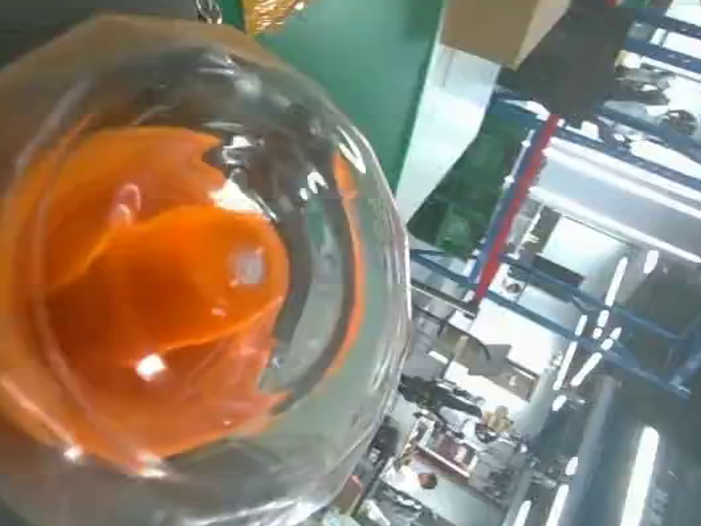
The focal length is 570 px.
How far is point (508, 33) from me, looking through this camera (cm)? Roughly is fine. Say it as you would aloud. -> Seventy-nine centimetres.
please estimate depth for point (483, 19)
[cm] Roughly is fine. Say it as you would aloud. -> Eighty centimetres.
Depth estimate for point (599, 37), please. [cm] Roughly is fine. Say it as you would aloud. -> One hundred sixty-seven centimetres.
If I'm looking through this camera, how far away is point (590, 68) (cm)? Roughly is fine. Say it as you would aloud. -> One hundred seventy-one centimetres.
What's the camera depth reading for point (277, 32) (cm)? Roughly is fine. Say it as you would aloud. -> Forty-six centimetres.
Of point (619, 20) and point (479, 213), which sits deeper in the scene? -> Point (479, 213).
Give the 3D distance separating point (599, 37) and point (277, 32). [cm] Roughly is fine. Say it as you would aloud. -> One hundred fifty-two centimetres.
